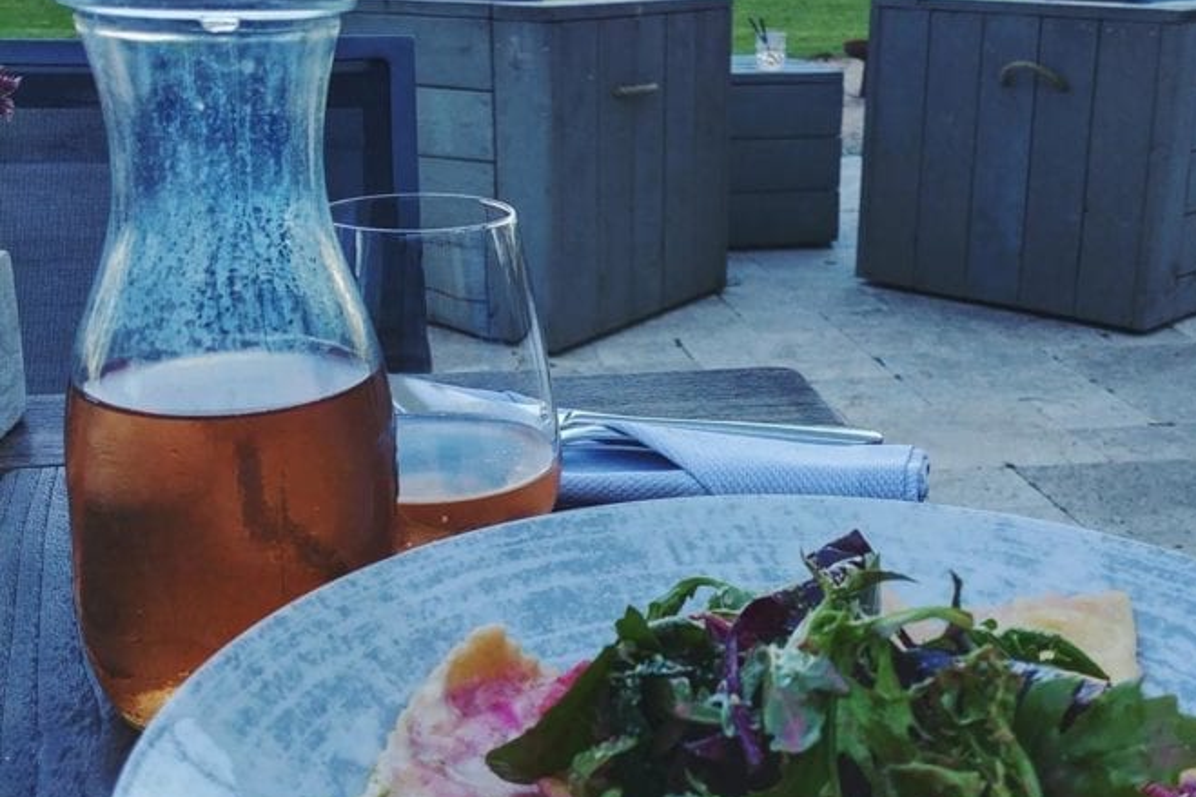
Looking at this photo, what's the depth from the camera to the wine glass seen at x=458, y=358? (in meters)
0.631 meters
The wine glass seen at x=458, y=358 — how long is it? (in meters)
0.097 meters
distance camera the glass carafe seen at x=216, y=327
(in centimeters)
60.6 centimeters
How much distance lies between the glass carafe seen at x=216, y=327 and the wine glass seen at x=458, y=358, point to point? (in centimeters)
6.5 centimeters
